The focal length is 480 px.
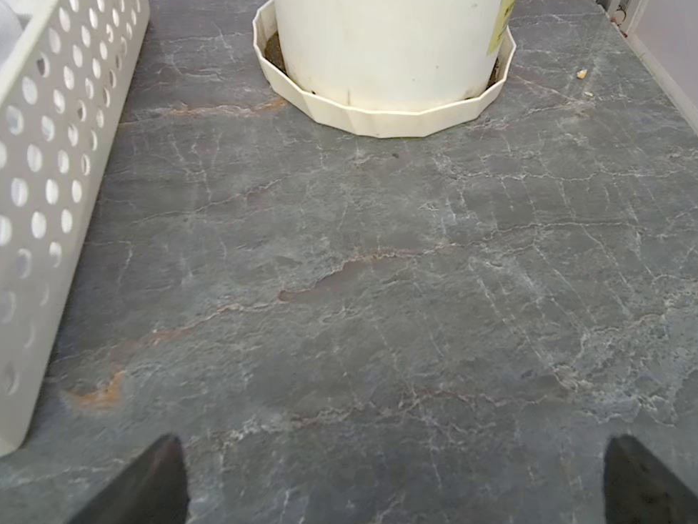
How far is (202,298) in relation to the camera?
0.20 m

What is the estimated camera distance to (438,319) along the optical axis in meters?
0.20

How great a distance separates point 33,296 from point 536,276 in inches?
7.73

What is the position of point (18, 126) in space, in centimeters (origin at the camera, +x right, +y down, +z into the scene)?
(-11.0, -4.4, 16.7)

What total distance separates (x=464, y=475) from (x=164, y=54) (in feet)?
0.91

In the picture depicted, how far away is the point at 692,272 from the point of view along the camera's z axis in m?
0.22

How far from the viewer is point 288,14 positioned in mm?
241

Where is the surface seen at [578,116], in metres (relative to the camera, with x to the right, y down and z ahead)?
(0.143, -0.085, 0.280)

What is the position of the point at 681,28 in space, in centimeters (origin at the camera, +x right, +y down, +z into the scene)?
(25.5, -16.6, 32.8)

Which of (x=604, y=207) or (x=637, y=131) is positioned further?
(x=637, y=131)

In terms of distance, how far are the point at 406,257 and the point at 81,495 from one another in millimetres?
139

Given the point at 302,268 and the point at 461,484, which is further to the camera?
the point at 302,268

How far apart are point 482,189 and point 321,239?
88mm

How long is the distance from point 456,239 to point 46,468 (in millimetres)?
172

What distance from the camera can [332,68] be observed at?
23.9 cm

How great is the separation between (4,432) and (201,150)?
0.452 feet

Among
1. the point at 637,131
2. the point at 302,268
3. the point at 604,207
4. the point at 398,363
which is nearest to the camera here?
the point at 398,363

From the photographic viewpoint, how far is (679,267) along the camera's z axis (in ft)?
0.72

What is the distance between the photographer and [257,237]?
0.22 metres

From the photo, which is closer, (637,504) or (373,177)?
(637,504)

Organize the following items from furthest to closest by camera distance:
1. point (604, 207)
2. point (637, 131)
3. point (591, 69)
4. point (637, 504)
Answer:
point (591, 69) > point (637, 131) > point (604, 207) > point (637, 504)

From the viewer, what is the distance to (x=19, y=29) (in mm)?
244

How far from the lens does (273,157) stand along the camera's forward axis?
251 millimetres
